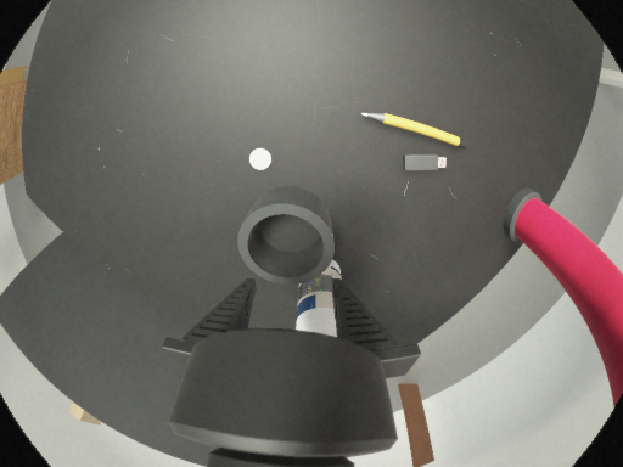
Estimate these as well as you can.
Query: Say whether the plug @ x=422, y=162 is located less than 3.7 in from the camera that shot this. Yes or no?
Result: No.
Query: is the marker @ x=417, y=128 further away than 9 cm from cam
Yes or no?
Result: Yes.
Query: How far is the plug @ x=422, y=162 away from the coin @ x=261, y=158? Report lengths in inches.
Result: Roughly 6.7 in.
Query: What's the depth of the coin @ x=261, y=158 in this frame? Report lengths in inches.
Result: Roughly 8.3 in.
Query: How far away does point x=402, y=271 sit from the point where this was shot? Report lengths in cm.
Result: Roughly 29.0 cm.
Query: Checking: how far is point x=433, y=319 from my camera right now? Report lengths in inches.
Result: Roughly 14.1 in.
